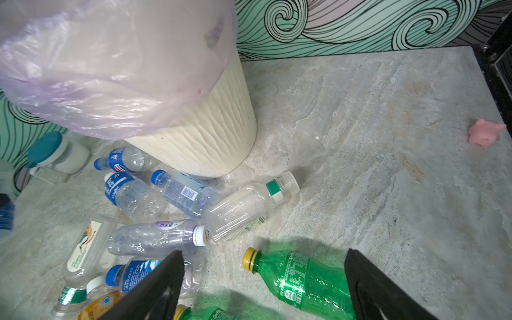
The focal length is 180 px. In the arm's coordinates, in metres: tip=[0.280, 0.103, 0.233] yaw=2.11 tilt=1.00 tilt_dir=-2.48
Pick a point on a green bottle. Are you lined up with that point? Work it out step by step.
Green bottle: at (304, 283)
Going straight down, the gripper lands at: (286, 264)
Error right in the picture ~ 0.022 m
Error up in the picture ~ -0.020 m
Picture right, in the arm's axes = (cos(yaw), sin(yaw)) = (cos(2.11), sin(2.11)) = (-0.513, 0.858)
Picture up, in the arm's axes = (-sin(yaw), cos(yaw)) = (-0.858, -0.513)
Move = error right * picture right + error up * picture up = 0.022 * (-0.513, 0.858) + (-0.020) * (-0.858, -0.513) = (0.006, 0.029) m
New position = tip + move = (0.280, 0.103) + (0.006, 0.029) = (0.286, 0.132) m
Length of the move = sqrt(0.006**2 + 0.029**2) = 0.030 m
Lined up (within 0.02 m)? 0.030 >= 0.02, so no
